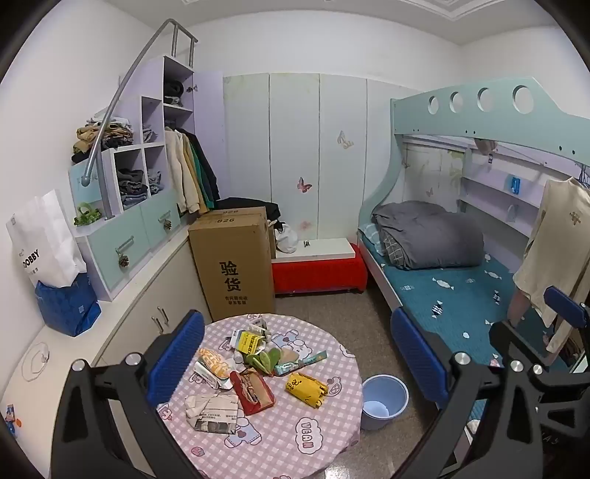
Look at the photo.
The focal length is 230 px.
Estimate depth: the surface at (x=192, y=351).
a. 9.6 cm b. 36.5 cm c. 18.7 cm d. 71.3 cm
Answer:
a.
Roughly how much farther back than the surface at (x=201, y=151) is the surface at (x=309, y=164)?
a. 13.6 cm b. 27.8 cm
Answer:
b.
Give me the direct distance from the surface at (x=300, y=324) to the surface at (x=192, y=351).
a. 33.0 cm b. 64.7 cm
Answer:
b.
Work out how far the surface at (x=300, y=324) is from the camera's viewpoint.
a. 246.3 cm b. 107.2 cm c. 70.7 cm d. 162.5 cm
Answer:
c.
